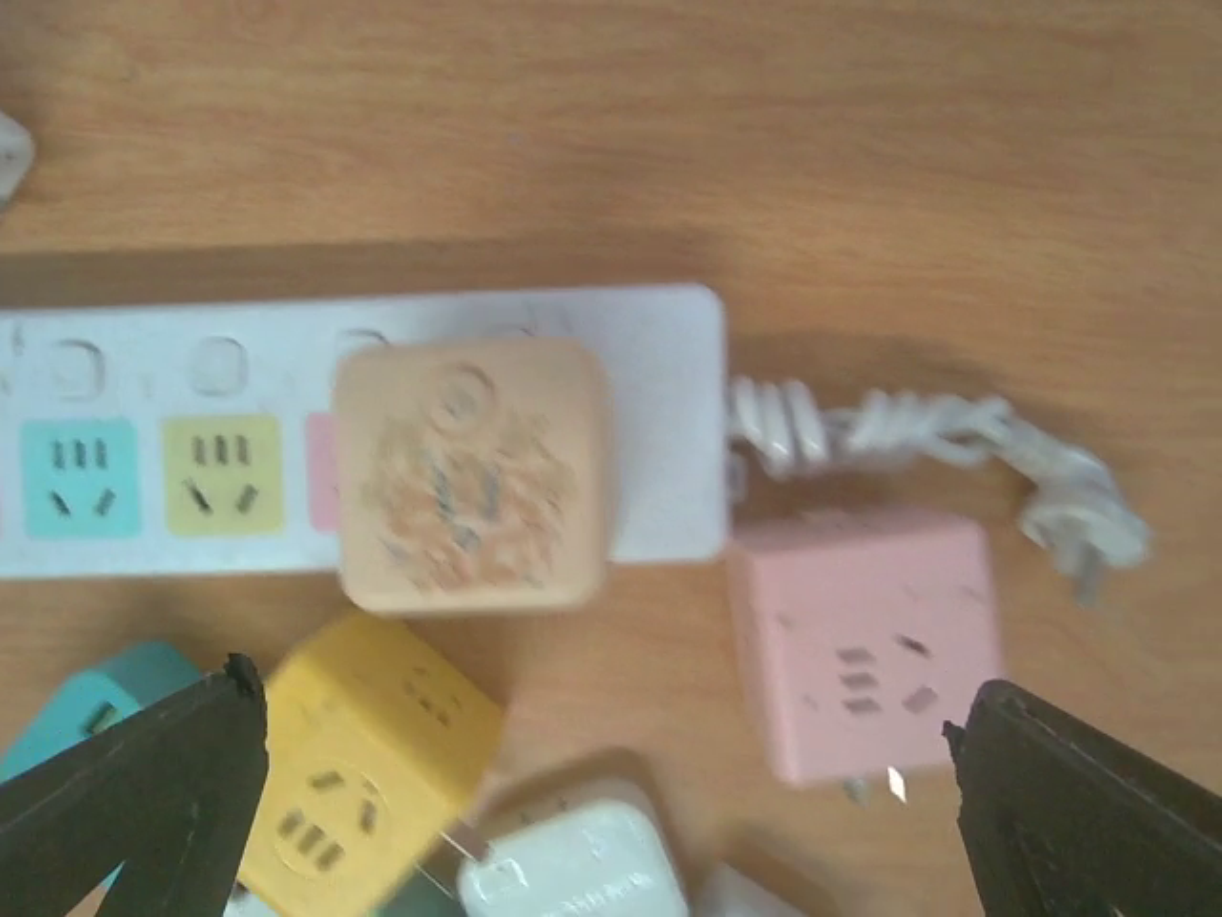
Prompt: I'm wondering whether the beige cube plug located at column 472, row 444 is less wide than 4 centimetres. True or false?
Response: False.

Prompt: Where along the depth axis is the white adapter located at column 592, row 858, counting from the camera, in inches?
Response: 9.0 inches.

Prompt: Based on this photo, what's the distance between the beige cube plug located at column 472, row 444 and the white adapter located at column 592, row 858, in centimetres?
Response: 15.0 centimetres.

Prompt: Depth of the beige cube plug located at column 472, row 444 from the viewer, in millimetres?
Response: 153 millimetres.

